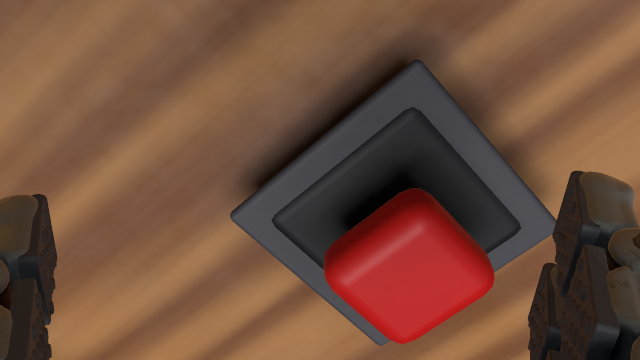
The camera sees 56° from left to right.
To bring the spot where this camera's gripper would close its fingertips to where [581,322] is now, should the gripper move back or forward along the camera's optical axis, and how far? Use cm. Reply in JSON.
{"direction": "back", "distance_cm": 4.7}

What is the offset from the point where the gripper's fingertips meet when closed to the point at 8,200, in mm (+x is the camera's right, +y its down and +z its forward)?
(-65, -10, -12)

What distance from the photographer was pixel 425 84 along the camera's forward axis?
0.24m

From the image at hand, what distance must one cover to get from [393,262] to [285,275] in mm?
107

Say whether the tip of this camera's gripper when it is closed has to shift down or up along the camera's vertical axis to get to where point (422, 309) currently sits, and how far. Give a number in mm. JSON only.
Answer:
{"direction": "down", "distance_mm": 38}

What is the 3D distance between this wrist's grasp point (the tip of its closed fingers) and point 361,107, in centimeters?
11.4

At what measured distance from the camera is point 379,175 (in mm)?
260

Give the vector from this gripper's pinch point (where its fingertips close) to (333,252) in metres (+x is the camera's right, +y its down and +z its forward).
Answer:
(0.009, 0.015, 0.094)

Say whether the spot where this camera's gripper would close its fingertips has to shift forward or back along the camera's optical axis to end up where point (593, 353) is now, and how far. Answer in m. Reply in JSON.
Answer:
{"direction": "back", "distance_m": 0.052}

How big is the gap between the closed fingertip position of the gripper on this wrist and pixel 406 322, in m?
0.11

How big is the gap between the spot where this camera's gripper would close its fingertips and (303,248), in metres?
0.14

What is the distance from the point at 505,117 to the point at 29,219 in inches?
8.52

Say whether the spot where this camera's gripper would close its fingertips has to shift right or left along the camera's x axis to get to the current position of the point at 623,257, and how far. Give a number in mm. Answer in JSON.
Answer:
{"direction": "right", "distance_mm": 58}

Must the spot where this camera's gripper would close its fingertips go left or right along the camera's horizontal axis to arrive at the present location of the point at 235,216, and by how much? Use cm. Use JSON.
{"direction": "left", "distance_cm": 3.4}

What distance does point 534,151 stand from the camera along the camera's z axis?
289 mm

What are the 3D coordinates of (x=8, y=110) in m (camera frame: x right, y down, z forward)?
(-0.142, -0.032, 0.274)

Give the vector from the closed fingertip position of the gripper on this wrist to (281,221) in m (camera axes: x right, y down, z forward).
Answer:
(-0.014, 0.005, 0.125)

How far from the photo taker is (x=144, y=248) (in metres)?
0.31

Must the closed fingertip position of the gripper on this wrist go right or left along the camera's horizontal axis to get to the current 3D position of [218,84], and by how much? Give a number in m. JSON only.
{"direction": "left", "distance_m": 0.042}

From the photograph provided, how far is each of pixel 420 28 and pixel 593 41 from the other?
3.03 inches
